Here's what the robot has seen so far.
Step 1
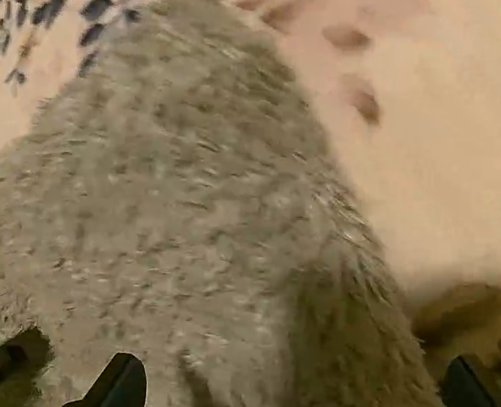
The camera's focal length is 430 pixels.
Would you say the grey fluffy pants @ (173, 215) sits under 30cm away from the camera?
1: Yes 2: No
1
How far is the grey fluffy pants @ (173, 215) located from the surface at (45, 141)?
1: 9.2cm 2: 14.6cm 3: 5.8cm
1
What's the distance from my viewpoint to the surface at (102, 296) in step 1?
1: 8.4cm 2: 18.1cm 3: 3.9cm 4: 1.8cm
2
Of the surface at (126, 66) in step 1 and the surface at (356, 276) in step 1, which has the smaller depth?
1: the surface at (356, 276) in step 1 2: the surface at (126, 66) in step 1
1
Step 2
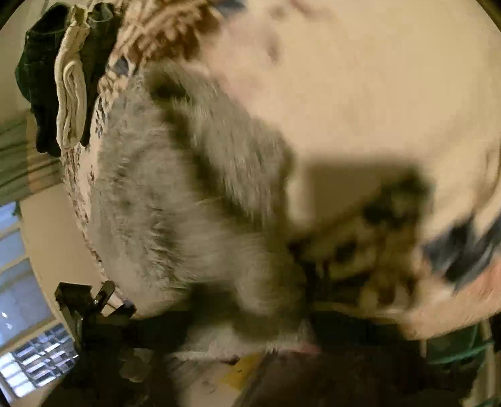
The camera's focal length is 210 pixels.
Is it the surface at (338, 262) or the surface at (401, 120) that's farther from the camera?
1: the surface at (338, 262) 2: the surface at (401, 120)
1
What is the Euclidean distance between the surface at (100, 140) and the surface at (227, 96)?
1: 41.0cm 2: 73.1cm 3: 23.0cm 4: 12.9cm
3
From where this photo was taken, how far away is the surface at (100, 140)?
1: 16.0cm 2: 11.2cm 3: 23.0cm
3
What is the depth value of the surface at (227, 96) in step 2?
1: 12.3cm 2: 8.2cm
1
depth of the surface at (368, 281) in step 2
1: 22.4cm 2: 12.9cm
2
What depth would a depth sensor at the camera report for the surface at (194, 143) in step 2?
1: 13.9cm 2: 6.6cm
1
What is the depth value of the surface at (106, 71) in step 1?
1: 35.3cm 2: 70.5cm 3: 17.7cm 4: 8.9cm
3
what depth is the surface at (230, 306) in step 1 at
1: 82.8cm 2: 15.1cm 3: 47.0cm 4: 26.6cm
2
